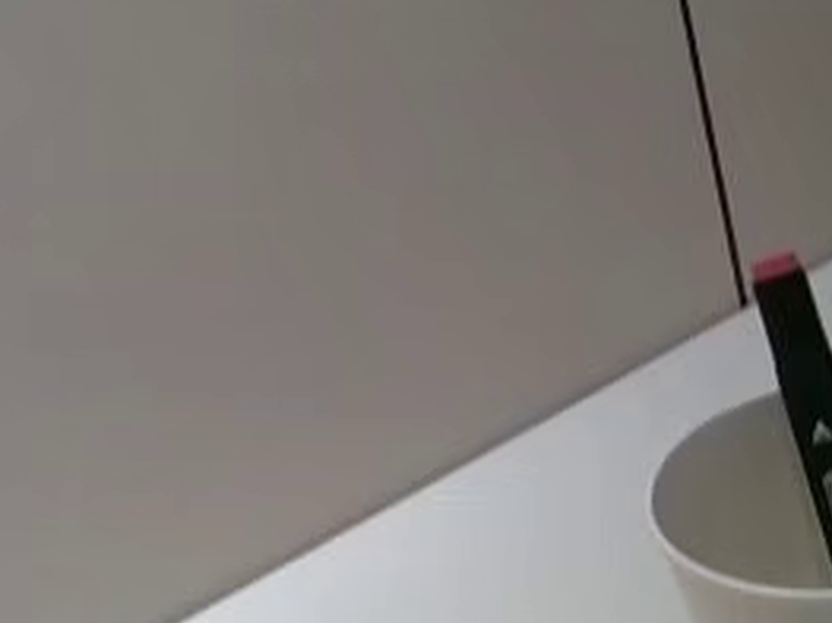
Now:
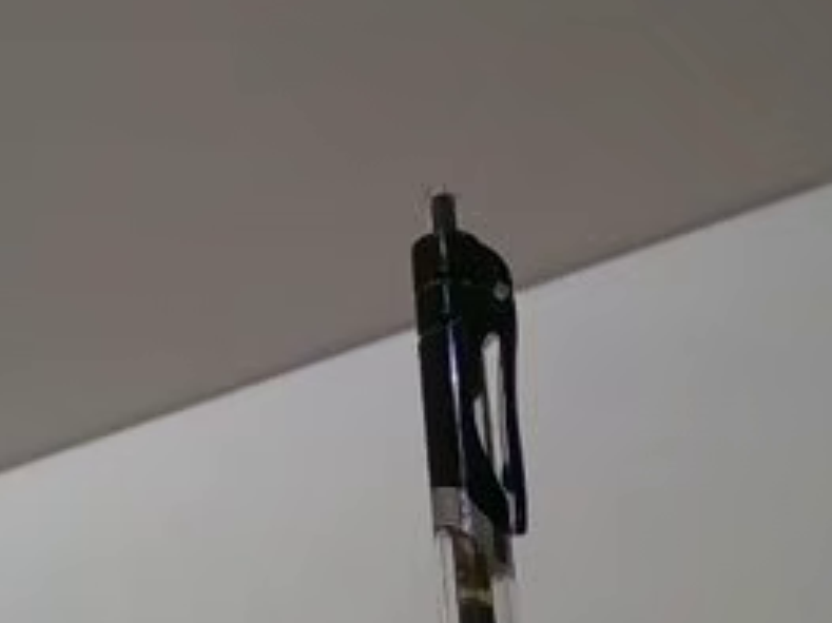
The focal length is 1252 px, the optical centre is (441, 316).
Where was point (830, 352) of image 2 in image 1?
[569, 566]
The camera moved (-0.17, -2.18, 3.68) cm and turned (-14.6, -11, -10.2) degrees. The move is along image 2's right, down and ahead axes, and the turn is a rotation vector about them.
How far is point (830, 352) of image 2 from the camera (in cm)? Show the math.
Same point in image 1: (569, 566)
Lens distortion: small
Without the rotation = (569, 566) rotated by (14.6, 11, 10.2) degrees = (795, 288)
Shift in y = 288 - 352 = -64 px
Pixels from centre = 288 - 316 = -28 px
Depth = (focal length × move down - pixels from centre × move ahead) / shift = (1252 × (-2.18) - (-28) × 3.68) / (-64) = (-2729.36 - (-103.04)) / (-64) = -2626.32 / (-64) = 41.0 cm
